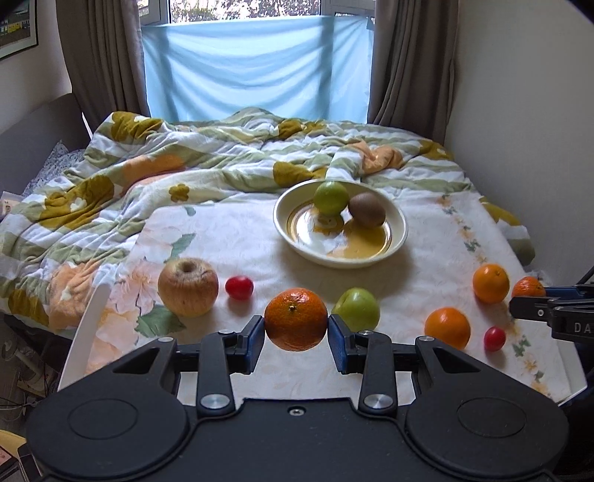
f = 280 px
- Report the depth value at the spot at pixel (524, 257). No need to be exact.
- About 0.55 m.
- Which of the spot at pixel (440, 239) and the spot at pixel (110, 330) is the camera farther from?
- The spot at pixel (440, 239).
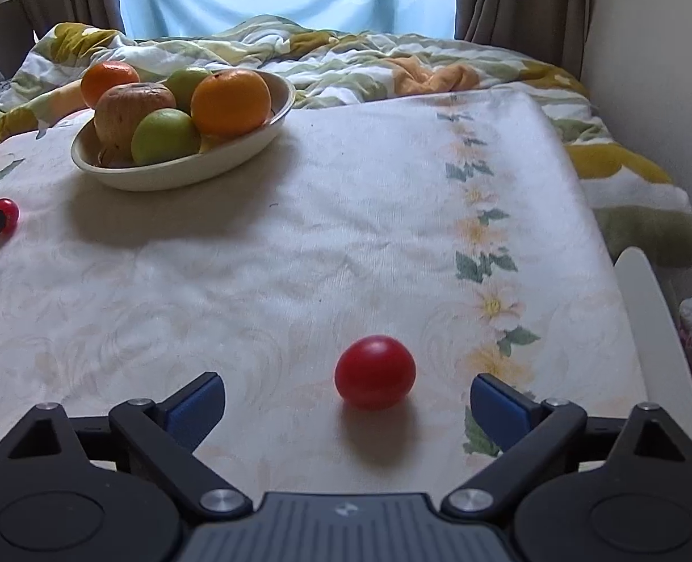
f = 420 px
- Report the depth value at the spot at pixel (290, 347). No need to be exact.
- About 0.19 m.
- Which of the spot at pixel (490, 394) and the spot at pixel (468, 226) is the camera farther from?
- The spot at pixel (468, 226).
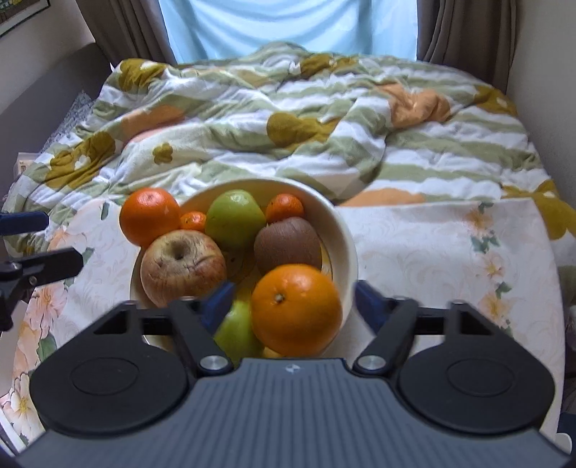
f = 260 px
- Report the depth value at the spot at pixel (422, 304). No need to be exact.
- About 0.19 m.
- Which of the spot at pixel (221, 36) and the spot at pixel (144, 95) is the camera farther from?
- The spot at pixel (221, 36).
